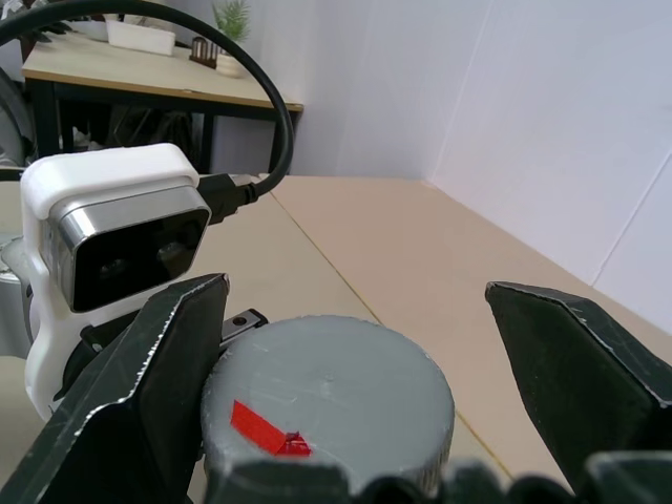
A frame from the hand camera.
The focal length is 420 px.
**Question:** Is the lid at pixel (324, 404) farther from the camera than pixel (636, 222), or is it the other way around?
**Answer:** pixel (636, 222)

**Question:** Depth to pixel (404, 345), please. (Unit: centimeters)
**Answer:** 9.2 cm

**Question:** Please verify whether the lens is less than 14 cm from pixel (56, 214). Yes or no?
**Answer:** yes

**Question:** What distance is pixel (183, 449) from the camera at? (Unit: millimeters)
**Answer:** 66 mm

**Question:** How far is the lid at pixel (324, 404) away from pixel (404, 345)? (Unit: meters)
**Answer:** 0.024 m

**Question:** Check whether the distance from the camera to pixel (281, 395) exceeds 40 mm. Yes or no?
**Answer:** yes

